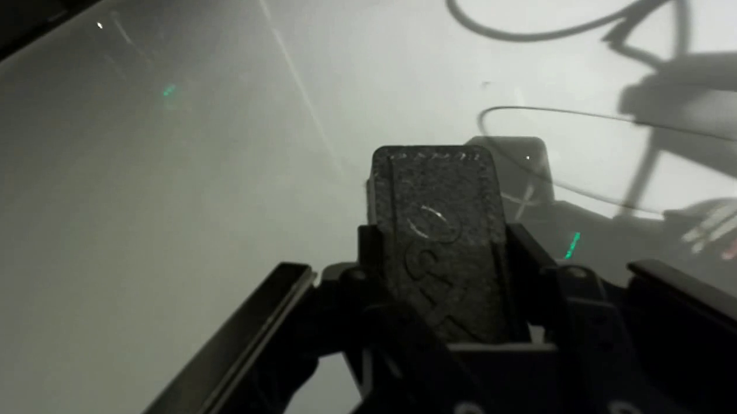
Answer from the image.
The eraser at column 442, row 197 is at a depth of 0.17 m.
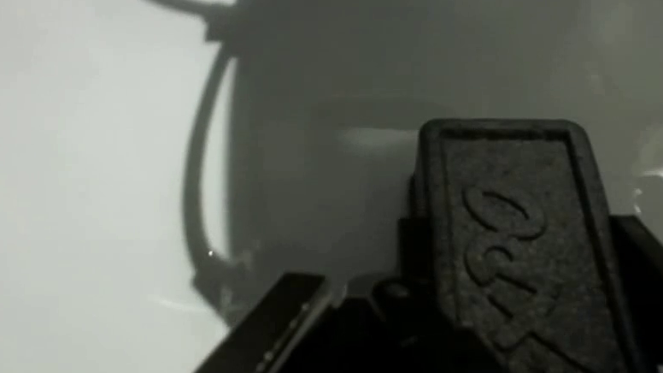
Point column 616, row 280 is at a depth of 0.14 m.
